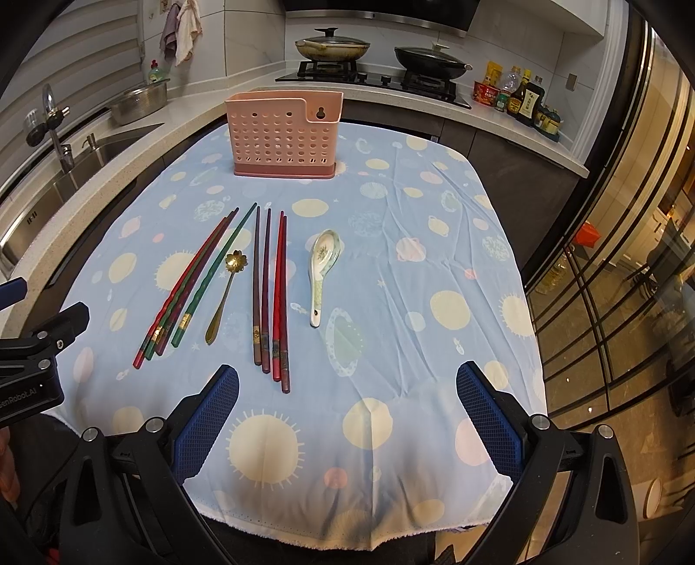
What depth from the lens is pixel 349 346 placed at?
0.845 ft

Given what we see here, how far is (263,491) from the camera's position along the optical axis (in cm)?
16.8

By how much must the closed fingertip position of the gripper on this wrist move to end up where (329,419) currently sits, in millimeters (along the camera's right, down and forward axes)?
(-19, 73, 84)

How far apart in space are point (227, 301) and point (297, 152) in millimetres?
268

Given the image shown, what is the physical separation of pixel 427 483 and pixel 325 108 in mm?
519

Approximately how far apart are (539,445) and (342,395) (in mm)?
189

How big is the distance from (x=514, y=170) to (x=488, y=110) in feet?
1.041

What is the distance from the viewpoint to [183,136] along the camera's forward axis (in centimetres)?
49.5

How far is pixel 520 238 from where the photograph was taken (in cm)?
105.8

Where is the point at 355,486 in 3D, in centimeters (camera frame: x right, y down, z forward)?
(0.5, 15.9, 17.9)

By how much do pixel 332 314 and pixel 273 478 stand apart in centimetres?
17.0

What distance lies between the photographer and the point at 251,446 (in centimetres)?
19.0

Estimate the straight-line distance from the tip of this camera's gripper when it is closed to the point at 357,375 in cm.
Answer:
11.8

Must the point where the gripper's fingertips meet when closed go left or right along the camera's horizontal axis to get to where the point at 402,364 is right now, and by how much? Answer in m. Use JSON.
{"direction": "right", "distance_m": 0.050}

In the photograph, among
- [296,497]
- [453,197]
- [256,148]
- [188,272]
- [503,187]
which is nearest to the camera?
[296,497]

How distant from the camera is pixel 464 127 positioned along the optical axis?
744 millimetres

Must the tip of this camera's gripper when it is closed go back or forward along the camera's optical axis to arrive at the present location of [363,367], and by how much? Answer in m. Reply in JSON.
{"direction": "forward", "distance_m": 0.116}

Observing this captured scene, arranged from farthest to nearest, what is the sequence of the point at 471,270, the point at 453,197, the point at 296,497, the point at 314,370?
the point at 453,197, the point at 471,270, the point at 314,370, the point at 296,497

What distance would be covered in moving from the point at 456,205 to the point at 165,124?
2.428ft

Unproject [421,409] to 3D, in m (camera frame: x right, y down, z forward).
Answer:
(0.066, 0.107, 0.225)

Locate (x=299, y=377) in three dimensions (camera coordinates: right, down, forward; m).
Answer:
(-0.046, 0.077, 0.234)

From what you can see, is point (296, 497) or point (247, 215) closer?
point (296, 497)

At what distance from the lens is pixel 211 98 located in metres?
0.645

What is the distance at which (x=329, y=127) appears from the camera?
14.00 inches

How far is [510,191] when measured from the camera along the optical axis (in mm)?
887

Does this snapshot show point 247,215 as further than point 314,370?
Yes
